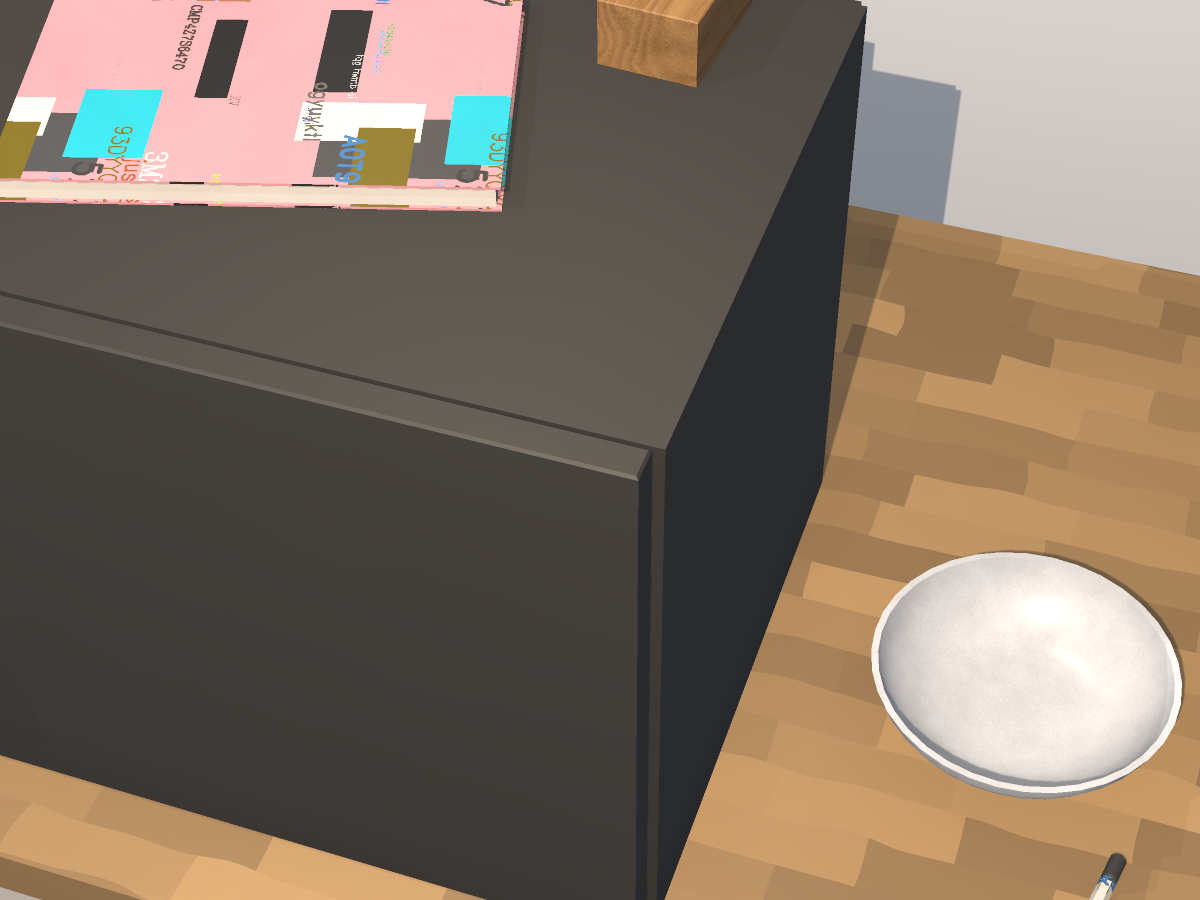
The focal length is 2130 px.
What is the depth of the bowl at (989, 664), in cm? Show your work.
Physical size: about 13.2 cm
Opposite edges: (875, 630), (1175, 721)
Size in pixels = sqrt((1175 - 875)^2 + (721 - 630)^2) = 313 px
Depth = focal length * physical size / size in pixels = 2130 * 13.2 / 313 = 89.8 cm
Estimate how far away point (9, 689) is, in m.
0.887
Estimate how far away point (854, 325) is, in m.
1.125
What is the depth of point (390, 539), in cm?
73.0
